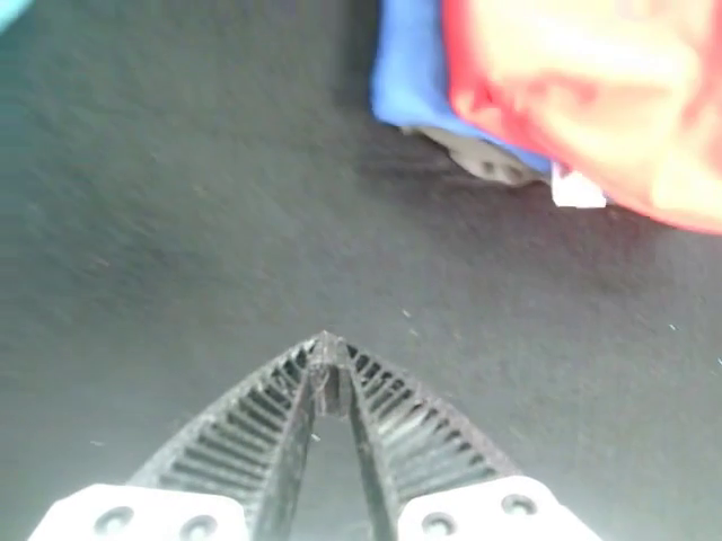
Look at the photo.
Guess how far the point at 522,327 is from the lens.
24.3 cm
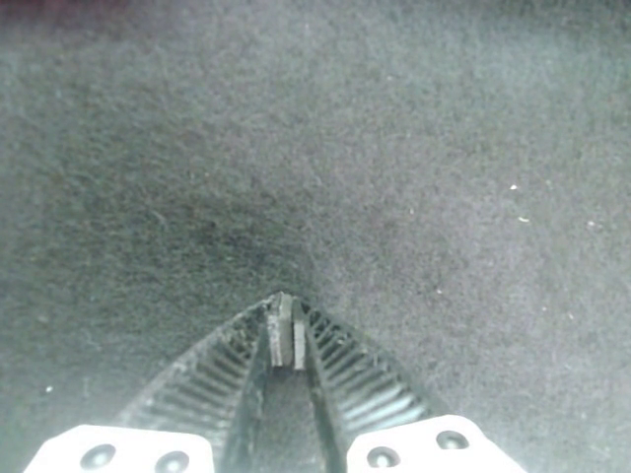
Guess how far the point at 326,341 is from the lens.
10.9 cm
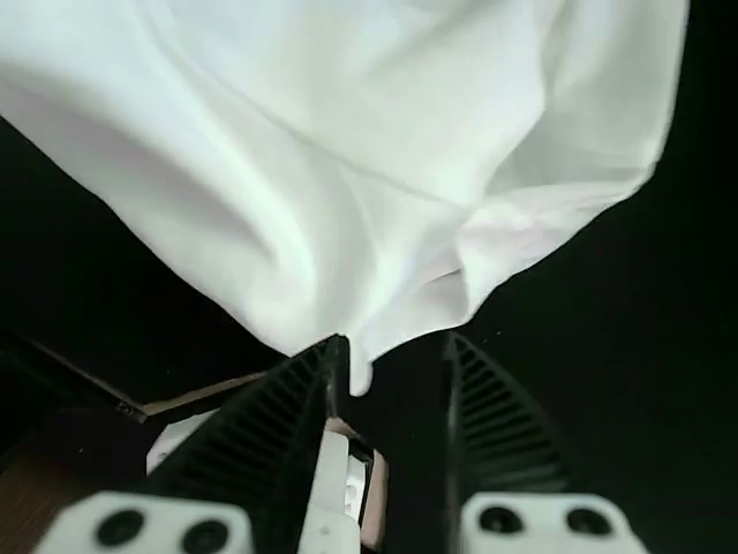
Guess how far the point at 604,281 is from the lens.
23.3 cm
